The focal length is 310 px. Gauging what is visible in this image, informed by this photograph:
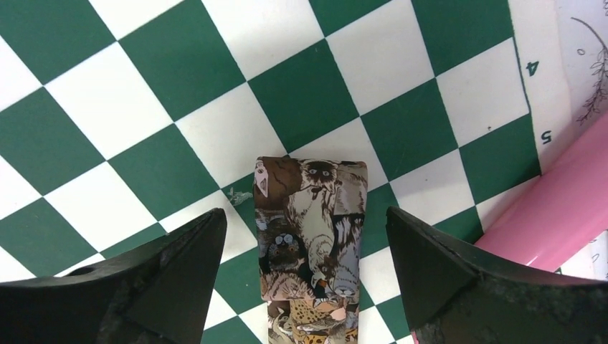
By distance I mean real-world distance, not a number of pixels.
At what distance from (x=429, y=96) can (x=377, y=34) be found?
1.43 inches

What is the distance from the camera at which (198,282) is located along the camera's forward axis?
11.3 cm

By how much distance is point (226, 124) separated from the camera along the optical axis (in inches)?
5.39

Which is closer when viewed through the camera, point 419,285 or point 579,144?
point 419,285

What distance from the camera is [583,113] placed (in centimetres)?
15.0

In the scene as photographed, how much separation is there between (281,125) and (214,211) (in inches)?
1.92

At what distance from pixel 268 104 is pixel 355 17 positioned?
0.165 ft

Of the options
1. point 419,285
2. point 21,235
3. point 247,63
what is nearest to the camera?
point 419,285

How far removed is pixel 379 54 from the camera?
130 millimetres

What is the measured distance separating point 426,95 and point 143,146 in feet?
0.42

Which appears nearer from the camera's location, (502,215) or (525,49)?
(525,49)

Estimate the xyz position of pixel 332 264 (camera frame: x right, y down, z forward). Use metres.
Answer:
(0.010, 0.035, 0.122)

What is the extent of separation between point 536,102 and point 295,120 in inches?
4.48

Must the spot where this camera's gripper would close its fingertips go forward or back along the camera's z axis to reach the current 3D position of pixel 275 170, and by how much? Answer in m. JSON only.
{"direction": "back", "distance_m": 0.026}

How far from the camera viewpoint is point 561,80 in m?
0.14

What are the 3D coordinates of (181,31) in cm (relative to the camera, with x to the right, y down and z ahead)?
(-4.9, -5.7, 12.1)

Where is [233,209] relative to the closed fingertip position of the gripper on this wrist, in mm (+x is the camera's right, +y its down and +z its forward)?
(-36, -1, 5)

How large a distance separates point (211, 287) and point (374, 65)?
116 millimetres

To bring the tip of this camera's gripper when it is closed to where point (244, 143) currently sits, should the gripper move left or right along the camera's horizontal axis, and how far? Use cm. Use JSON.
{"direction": "left", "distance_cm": 2.8}

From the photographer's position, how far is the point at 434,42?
0.428 feet

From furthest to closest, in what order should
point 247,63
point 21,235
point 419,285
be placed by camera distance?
1. point 21,235
2. point 247,63
3. point 419,285

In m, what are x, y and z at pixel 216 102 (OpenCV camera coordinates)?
(-0.039, -0.031, 0.133)

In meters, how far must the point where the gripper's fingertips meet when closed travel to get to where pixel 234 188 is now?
0.04

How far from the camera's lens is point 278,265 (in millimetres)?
123

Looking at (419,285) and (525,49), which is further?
(525,49)

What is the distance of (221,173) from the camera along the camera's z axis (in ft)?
0.48

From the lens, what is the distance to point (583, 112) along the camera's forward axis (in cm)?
15.0
